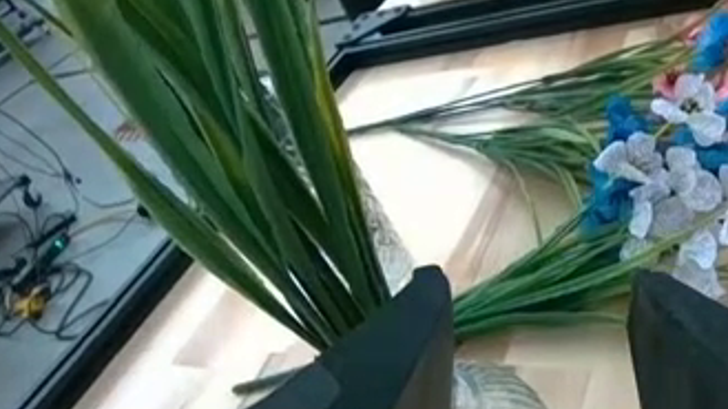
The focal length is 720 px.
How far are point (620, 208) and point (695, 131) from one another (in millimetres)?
49

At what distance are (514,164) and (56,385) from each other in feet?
1.005

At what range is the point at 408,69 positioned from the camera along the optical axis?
2.063ft

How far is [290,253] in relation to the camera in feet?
0.501

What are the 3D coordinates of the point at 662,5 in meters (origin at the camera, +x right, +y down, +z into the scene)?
(0.219, -0.147, 0.496)

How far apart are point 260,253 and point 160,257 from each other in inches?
15.52

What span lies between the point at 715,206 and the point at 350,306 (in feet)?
0.651

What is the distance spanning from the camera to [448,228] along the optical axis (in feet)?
1.407

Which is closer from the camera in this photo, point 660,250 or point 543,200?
point 660,250

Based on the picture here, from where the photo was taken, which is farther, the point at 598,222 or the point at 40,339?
the point at 40,339

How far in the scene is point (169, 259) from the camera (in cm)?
52.7

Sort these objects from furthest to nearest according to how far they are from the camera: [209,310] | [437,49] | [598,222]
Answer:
[437,49], [209,310], [598,222]

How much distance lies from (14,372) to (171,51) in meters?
2.468

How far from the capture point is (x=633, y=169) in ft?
0.951

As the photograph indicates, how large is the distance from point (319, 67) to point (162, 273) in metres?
0.401

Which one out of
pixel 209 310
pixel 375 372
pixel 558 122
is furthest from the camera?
pixel 209 310

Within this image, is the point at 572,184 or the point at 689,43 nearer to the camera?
the point at 572,184

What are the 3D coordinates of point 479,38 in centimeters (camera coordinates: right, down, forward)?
(9.9, -14.1, 59.9)

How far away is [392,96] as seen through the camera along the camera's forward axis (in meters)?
0.603

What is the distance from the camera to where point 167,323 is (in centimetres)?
49.0

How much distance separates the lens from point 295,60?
145mm

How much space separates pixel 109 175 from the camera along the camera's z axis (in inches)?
128.13

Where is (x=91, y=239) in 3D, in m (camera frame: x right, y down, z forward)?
(-0.987, 0.126, 2.838)
